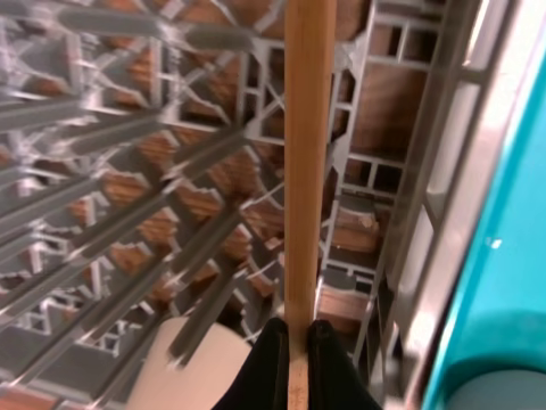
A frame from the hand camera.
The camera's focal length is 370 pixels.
(1) Which one's nearer, the point at (403, 324) or the point at (488, 310)?
Solution: the point at (403, 324)
(2) Report the point-to-point distance between the point at (58, 183) and the point at (398, 154). A rough figure will do.
Solution: around 0.23 m
(3) Depth reading at the point at (58, 183)? A rough figure will do.
Solution: around 0.27 m
(4) Order the point at (253, 60) and the point at (216, 165) by distance to the camera: which is closest?
Solution: the point at (253, 60)
